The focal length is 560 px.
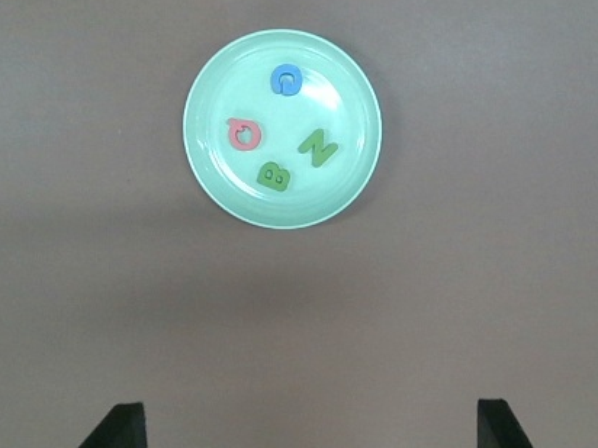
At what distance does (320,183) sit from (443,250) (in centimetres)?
15.0

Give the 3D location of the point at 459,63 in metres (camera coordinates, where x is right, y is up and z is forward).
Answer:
(0.163, 0.164, 0.555)

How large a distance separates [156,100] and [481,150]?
342 mm

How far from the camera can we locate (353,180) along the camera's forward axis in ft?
1.870

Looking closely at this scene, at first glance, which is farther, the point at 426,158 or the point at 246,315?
the point at 246,315

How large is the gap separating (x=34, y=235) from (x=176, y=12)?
0.286m

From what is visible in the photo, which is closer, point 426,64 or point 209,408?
point 426,64

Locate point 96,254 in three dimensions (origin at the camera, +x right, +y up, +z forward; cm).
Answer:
(-21.8, -3.3, 63.1)

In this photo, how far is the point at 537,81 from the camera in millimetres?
550

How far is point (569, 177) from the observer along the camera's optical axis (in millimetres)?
564

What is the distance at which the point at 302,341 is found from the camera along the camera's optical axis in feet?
2.051

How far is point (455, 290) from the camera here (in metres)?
0.598

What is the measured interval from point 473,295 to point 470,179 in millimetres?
126

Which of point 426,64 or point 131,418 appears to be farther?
point 426,64

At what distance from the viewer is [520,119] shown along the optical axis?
22.00 inches

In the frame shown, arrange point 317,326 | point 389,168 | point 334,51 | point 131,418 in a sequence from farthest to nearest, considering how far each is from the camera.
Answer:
point 317,326 → point 389,168 → point 334,51 → point 131,418

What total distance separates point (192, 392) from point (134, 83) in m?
0.344

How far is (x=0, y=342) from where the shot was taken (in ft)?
2.171

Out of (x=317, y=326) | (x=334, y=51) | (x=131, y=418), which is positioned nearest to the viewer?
(x=131, y=418)

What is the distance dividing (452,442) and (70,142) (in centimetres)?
53.3

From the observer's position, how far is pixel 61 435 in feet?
2.215

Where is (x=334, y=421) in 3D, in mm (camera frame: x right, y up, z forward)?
(41, -223, 638)

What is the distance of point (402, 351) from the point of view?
616 millimetres
